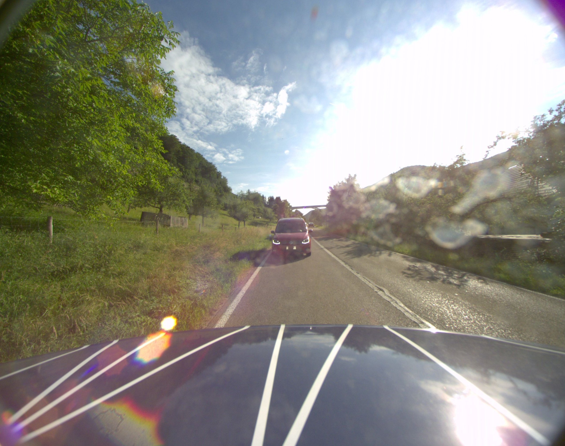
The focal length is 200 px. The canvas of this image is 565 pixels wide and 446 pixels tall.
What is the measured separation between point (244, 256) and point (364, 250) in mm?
6334

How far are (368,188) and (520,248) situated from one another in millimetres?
24579

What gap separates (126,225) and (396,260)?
13.5m

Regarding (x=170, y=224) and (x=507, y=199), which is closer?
(x=507, y=199)

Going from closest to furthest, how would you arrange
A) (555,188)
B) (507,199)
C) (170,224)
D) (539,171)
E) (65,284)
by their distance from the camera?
(65,284) < (555,188) < (539,171) < (507,199) < (170,224)

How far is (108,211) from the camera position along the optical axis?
731cm

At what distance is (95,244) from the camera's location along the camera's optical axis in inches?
232

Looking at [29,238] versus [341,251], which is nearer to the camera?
[29,238]

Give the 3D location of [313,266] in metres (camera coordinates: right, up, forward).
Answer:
(1.17, -1.63, 7.40)

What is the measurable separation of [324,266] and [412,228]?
9698 millimetres

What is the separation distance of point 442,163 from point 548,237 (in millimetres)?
12859

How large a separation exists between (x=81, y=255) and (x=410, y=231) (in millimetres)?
16405

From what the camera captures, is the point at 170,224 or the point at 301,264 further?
the point at 170,224

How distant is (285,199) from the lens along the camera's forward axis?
218 feet

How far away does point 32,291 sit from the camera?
3.34m

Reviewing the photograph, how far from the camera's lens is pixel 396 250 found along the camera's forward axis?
978 cm

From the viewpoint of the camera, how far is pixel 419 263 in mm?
7442

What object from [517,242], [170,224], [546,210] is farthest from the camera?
[170,224]

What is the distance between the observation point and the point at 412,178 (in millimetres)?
19547

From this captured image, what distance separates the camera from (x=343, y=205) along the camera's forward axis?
2943cm

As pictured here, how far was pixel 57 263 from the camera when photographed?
4670mm

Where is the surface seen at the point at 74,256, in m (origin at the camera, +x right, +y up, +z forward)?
(-5.32, -0.87, 5.15)

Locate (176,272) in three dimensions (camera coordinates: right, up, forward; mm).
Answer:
(-3179, -1503, 6012)
